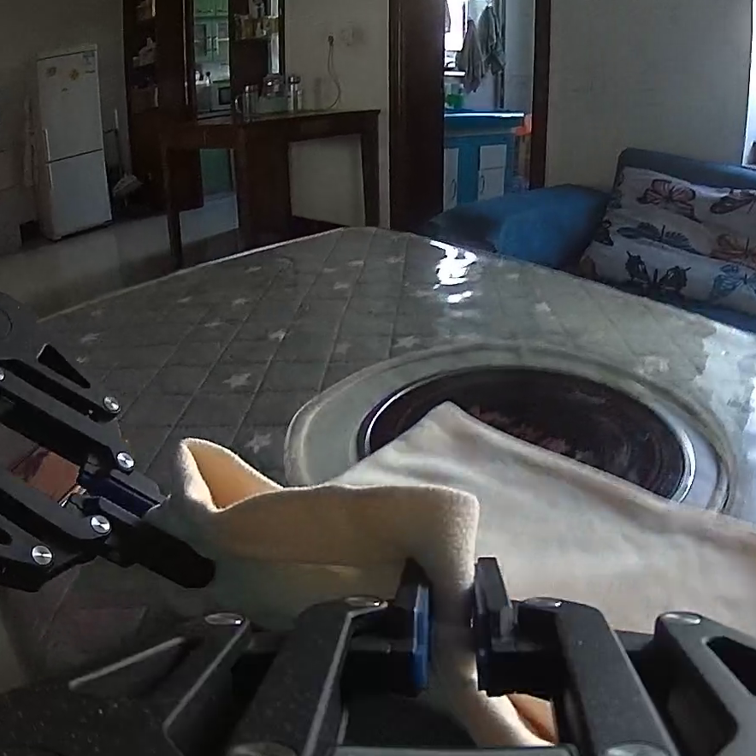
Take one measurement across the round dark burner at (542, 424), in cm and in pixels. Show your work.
Real size ≈ 23.8 cm
Edge pixels: (379, 404), (684, 443)
Size in pixels = √((684 - 379)² + (443 - 404)²) = 307 px
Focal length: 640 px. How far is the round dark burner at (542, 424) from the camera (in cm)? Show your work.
Distance = focal length · real size / size in pixels = 640 · 23.8 / 307 = 49.6 cm
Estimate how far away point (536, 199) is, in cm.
183.0
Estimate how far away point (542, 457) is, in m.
0.422
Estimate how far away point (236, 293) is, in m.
0.722
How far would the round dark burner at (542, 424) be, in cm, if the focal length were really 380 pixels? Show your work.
Distance = focal length · real size / size in pixels = 380 · 23.8 / 307 = 29.5 cm
